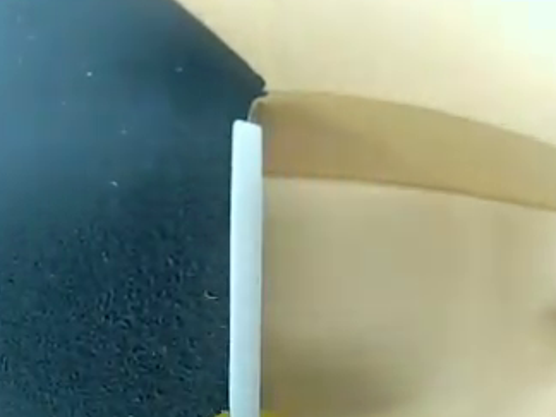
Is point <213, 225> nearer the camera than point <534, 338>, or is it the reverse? Point <213, 225> is nearer the lens.
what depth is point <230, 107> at About 0.119 m from the camera.
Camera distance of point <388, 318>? 0.124 m or so.
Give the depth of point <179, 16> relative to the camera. Around 0.124 m.
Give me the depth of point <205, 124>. I'd say 0.117 m.
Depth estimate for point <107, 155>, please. It's 0.113 m away.
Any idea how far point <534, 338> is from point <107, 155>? The distance is about 0.198 m.
